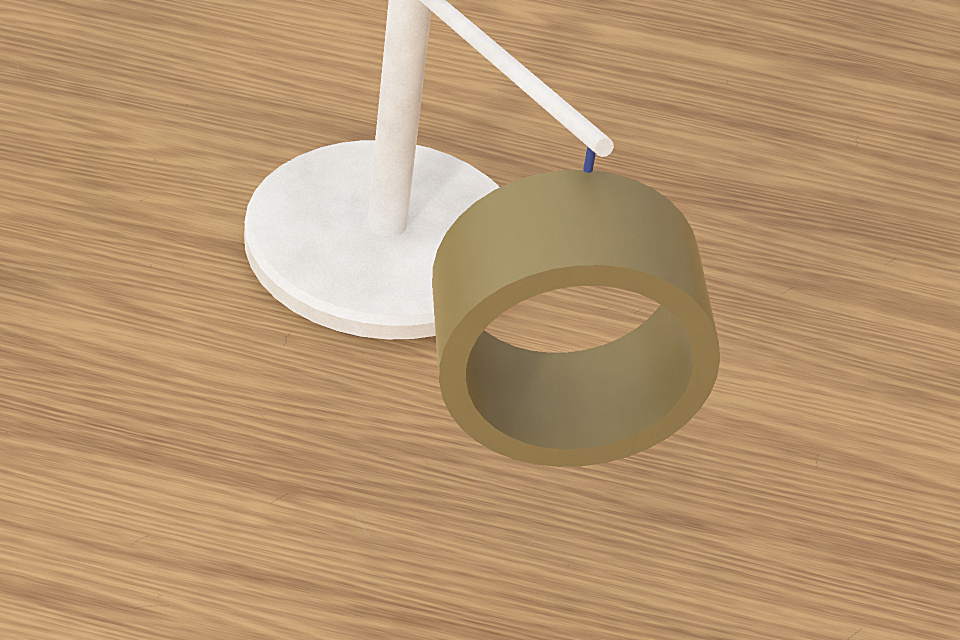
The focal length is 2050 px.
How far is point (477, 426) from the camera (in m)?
0.695
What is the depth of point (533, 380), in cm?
72.7
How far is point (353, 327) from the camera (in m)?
0.862
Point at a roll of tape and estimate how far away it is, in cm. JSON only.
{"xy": [582, 386], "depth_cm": 72.7}
